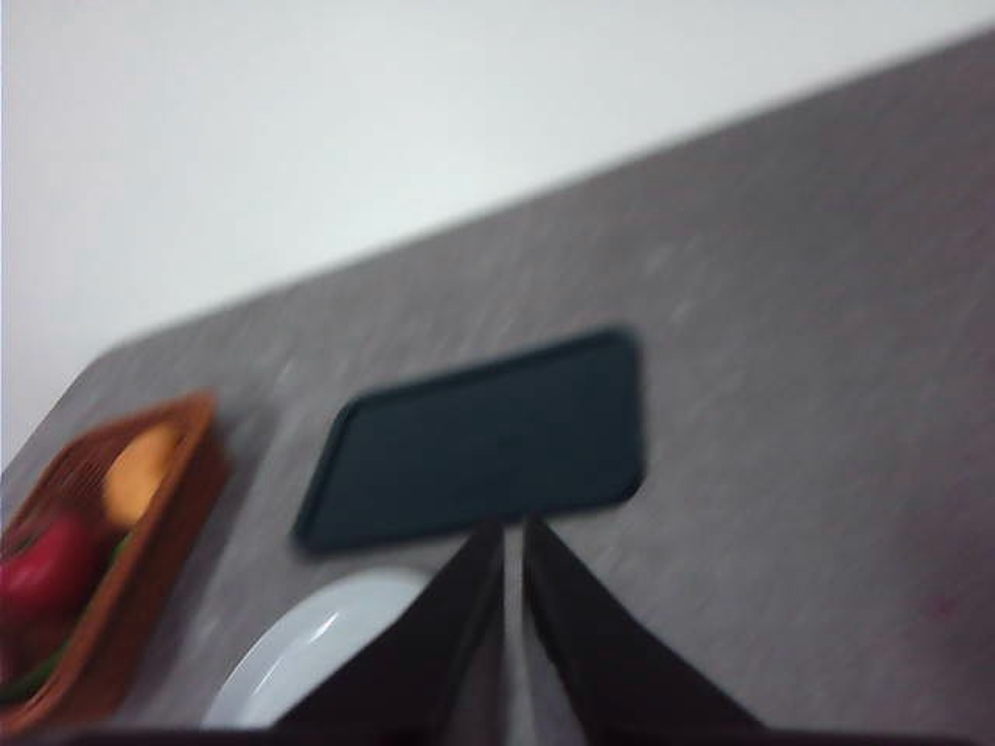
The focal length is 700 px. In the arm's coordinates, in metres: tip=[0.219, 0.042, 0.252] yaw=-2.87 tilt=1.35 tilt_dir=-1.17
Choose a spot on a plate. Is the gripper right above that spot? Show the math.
Plate: pixel (344, 614)
Spot straight below the gripper: below the picture
Offset right in the picture ≈ -0.226 m
Offset up in the picture ≈ 0.183 m
Picture right, in the arm's axes = (cos(yaw), sin(yaw)) = (cos(-2.87), sin(-2.87)) = (-0.963, -0.268)
Picture up, in the arm's axes = (-sin(yaw), cos(yaw)) = (0.268, -0.963)
Move = offset right × picture right + offset up × picture up = -0.226 × (-0.963, -0.268) + 0.183 × (0.268, -0.963) = (0.267, -0.116) m
Target = tip + move = (0.219, 0.042) + (0.267, -0.116) = (0.486, -0.074) m
Length of the move = √(0.267² + (-0.116)²) = 0.291 m
Lined up (within 0.02 m)? 0.291 ≥ 0.02, so no
